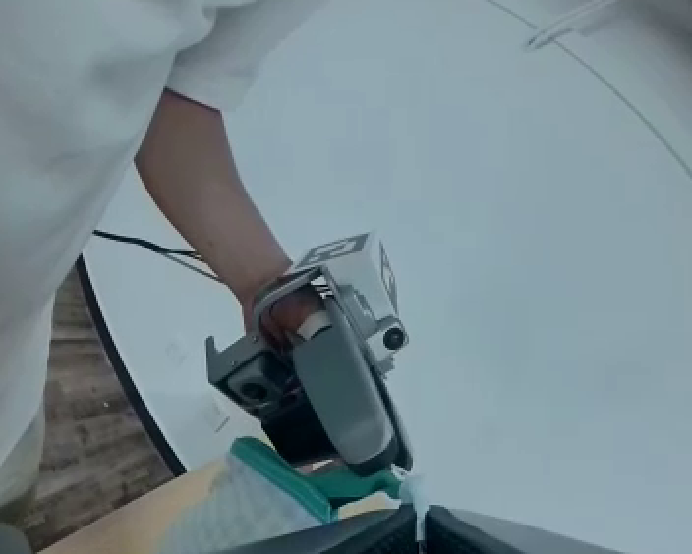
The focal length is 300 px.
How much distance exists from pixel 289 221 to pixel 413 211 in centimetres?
37.7

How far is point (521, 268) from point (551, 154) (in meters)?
0.375

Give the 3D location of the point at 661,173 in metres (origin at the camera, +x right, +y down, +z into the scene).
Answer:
(0.932, -0.410, 0.625)

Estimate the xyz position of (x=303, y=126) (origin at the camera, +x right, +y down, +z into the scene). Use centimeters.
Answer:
(-15.2, -50.3, 102.0)

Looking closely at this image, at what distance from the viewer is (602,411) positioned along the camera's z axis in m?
0.550

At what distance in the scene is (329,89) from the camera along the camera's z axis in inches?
40.57

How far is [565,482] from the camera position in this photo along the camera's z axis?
538 mm

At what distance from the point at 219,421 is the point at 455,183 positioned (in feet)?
3.452

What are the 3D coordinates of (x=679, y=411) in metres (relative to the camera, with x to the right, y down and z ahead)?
(0.952, 0.329, 0.456)

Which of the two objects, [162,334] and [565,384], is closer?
[565,384]

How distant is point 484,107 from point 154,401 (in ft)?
5.013

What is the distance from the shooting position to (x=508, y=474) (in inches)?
23.70

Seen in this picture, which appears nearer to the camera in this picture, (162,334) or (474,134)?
(474,134)

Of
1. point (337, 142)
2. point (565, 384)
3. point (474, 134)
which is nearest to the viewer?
point (565, 384)

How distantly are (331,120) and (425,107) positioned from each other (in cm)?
30.0

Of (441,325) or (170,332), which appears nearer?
(441,325)

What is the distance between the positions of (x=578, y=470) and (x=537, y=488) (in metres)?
0.134

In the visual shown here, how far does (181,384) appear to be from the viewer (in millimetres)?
1000

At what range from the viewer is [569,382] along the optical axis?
0.604 meters

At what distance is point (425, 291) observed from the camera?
30.94 inches

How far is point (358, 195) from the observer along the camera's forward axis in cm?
90.6

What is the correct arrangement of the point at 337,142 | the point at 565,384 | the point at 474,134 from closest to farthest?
1. the point at 565,384
2. the point at 474,134
3. the point at 337,142

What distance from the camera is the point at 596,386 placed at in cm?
57.4
